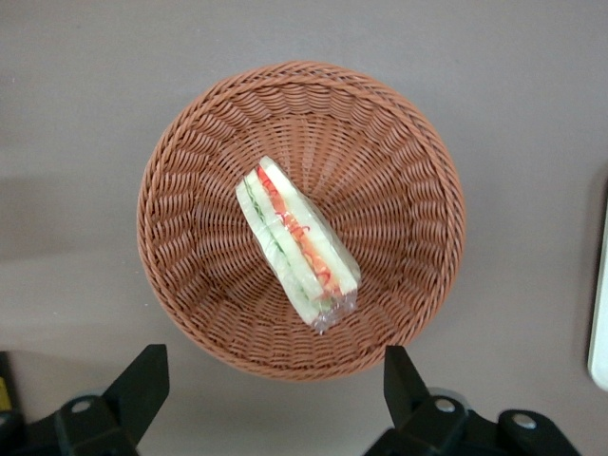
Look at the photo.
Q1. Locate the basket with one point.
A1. (199, 284)

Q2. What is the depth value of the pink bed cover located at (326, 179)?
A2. Can't see any pink bed cover.

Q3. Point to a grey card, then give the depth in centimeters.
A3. No grey card visible.

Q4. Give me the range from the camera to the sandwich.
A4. Approx. 28.5 cm.

